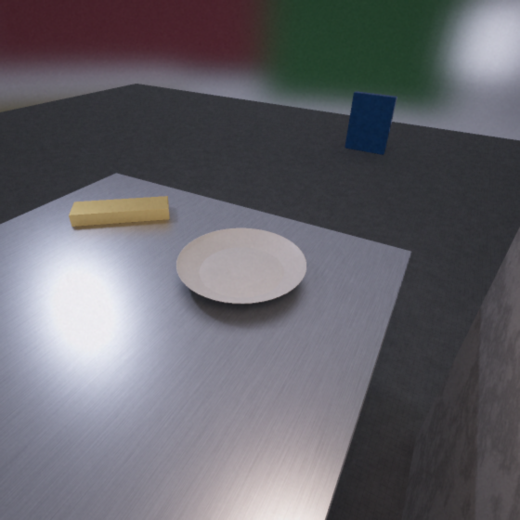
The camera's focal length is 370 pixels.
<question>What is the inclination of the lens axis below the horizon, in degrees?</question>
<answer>35</answer>
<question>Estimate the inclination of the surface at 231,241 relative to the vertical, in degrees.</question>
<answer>63</answer>
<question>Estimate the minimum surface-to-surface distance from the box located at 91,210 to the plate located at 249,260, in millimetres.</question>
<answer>167</answer>
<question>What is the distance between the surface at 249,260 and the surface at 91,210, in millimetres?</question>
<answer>447</answer>
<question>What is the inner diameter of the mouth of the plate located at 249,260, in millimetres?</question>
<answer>276</answer>
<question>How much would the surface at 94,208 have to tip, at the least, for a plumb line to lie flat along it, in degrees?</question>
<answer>90</answer>
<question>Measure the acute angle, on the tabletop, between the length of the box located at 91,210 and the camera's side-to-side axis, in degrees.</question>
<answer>12</answer>
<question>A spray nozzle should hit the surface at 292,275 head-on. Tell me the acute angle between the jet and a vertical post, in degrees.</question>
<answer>28</answer>
